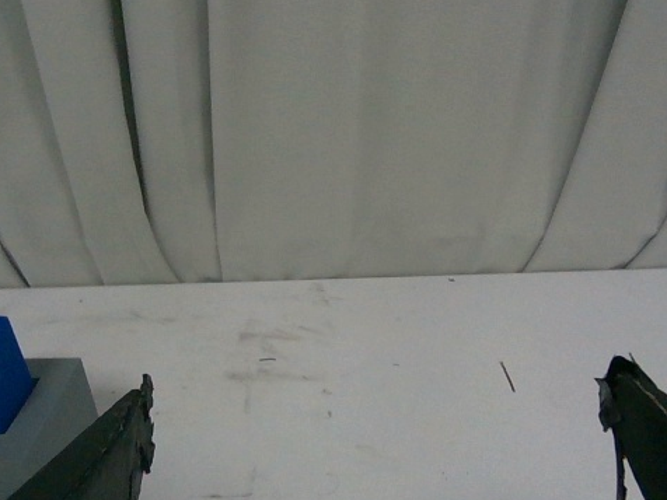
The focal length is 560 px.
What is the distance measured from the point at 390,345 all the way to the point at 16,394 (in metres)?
0.31

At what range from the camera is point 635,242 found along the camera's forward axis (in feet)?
2.00

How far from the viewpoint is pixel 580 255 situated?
2.024 feet

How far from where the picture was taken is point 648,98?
51.0 centimetres

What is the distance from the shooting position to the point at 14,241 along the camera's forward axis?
21.93 inches

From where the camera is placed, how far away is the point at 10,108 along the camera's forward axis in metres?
0.48

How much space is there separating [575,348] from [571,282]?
0.391 feet

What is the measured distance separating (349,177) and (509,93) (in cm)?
15.9

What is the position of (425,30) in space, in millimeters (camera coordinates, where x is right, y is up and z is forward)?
(75, 179, 463)

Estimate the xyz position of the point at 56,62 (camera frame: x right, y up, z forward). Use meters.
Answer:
(-0.226, 0.153, 0.448)

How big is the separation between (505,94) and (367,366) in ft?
0.88

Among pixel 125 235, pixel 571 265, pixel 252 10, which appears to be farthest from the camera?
pixel 571 265

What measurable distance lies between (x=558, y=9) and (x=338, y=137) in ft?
0.68

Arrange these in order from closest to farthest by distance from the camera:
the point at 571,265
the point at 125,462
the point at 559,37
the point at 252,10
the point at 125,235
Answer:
1. the point at 125,462
2. the point at 252,10
3. the point at 559,37
4. the point at 125,235
5. the point at 571,265

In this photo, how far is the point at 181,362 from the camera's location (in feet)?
1.64

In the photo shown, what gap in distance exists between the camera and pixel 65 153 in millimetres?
498

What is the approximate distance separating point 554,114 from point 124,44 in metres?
0.38

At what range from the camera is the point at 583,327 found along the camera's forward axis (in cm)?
54.8

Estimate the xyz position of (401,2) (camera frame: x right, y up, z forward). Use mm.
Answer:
(54, 196, 449)

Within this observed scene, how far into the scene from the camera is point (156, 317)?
558mm

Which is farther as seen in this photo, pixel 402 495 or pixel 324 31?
pixel 324 31

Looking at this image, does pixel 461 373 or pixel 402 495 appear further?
pixel 461 373
